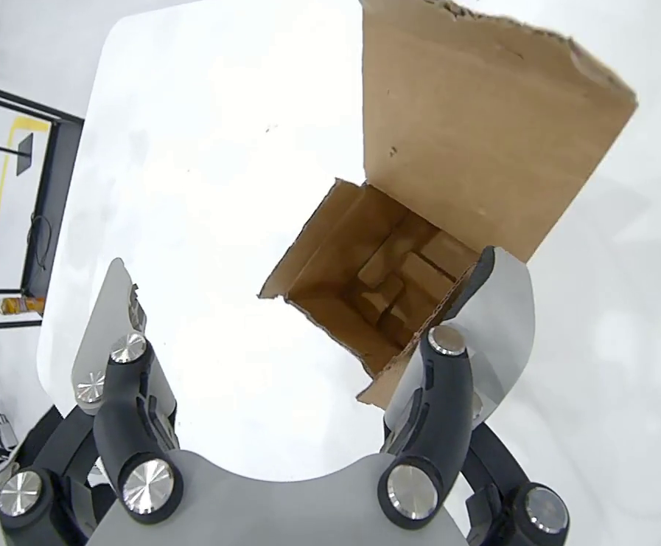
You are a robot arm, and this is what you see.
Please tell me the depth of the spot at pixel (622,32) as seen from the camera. 19.1 centimetres
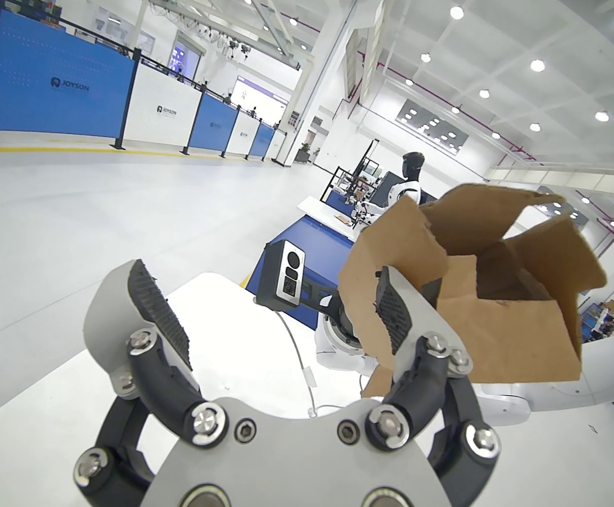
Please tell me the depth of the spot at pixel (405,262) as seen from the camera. 12.6 centimetres
